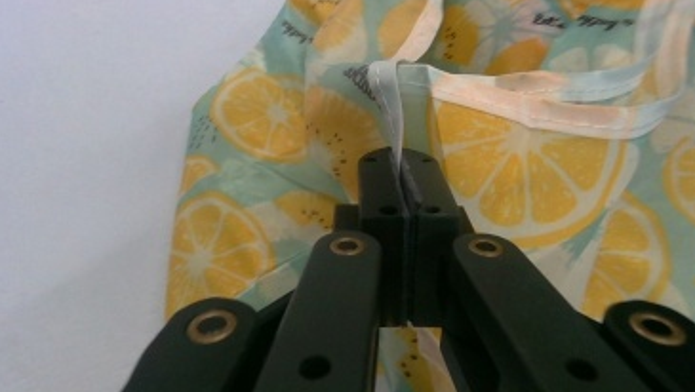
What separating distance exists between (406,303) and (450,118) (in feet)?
0.188

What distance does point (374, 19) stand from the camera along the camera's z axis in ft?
0.478

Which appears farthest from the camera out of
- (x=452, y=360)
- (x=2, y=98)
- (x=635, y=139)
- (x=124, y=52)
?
(x=124, y=52)

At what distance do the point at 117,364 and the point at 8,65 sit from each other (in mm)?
144

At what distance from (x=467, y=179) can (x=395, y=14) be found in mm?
69

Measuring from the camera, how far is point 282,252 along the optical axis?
0.144 meters

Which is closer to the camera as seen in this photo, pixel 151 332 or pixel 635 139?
pixel 635 139

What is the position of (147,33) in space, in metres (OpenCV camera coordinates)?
(-0.101, -0.082, 0.210)

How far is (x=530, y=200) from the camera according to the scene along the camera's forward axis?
4.52 inches

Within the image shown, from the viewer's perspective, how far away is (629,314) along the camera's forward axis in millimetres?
60

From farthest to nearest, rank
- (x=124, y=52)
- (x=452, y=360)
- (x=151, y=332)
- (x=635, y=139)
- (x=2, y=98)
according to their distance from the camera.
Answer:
(x=124, y=52) > (x=2, y=98) > (x=151, y=332) > (x=635, y=139) > (x=452, y=360)

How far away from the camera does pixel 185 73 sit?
203 mm

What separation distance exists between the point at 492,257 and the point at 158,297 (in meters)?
0.128

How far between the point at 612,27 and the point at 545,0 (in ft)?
0.095

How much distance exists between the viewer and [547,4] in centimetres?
14.8

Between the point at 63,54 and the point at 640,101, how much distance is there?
23.9cm

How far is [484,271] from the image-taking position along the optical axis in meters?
0.069

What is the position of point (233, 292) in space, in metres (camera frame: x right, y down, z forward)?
(-0.036, 0.030, 0.131)

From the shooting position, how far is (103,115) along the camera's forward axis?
7.29 inches

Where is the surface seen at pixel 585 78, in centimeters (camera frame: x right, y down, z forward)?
(7.2, -3.6, 12.1)

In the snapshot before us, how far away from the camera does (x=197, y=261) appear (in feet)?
0.454

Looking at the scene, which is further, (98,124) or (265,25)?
(265,25)

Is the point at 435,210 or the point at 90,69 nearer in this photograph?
the point at 435,210
